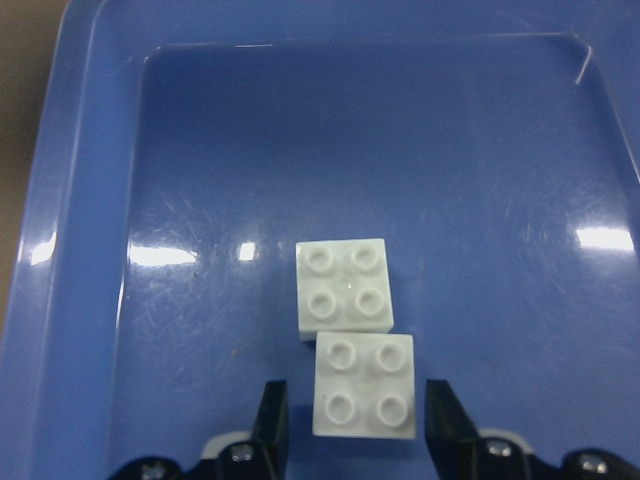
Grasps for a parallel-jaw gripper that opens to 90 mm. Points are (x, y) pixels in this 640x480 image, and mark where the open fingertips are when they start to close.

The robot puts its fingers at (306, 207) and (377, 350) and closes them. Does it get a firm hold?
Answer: No

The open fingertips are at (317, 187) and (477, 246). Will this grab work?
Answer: No

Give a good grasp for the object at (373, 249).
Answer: [[270, 346], [432, 335]]

